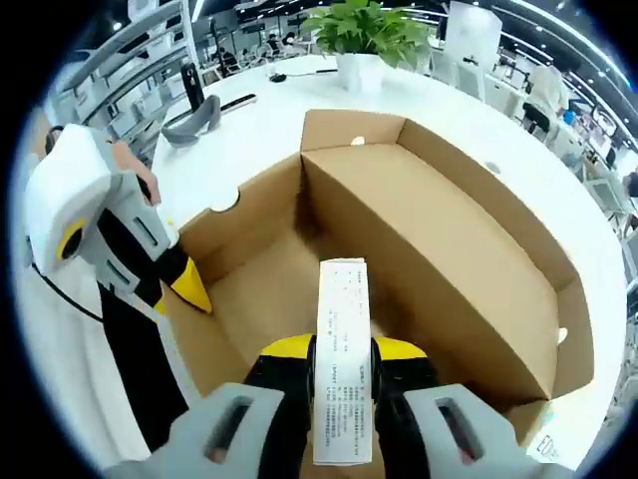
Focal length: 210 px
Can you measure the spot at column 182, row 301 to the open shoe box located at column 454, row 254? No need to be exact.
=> My estimate is 20cm.
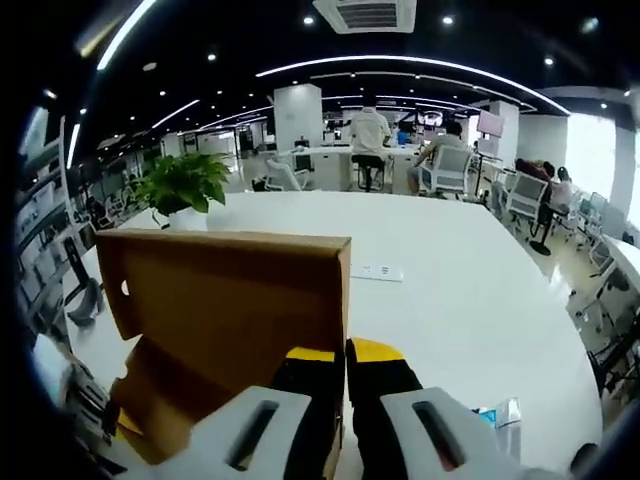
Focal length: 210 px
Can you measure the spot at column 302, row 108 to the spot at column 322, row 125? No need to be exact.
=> My estimate is 76cm.
